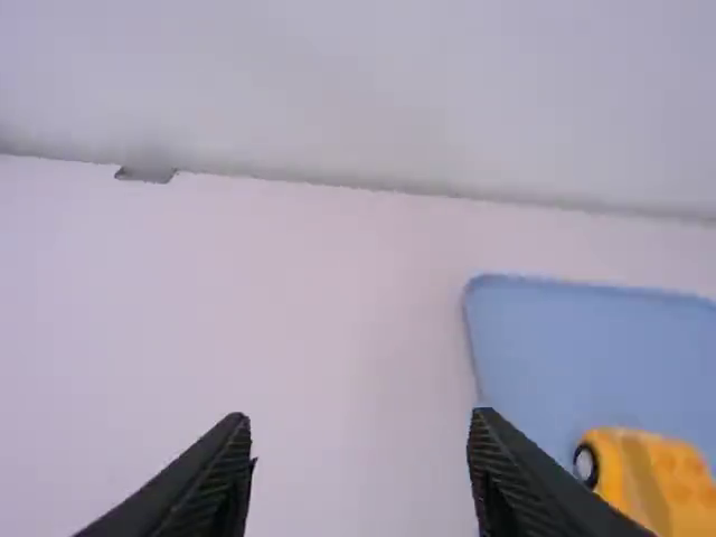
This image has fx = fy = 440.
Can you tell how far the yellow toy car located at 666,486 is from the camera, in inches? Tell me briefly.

Looks like 9.4 inches.

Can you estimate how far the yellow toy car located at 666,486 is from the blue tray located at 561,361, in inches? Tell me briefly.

Looks like 5.4 inches.

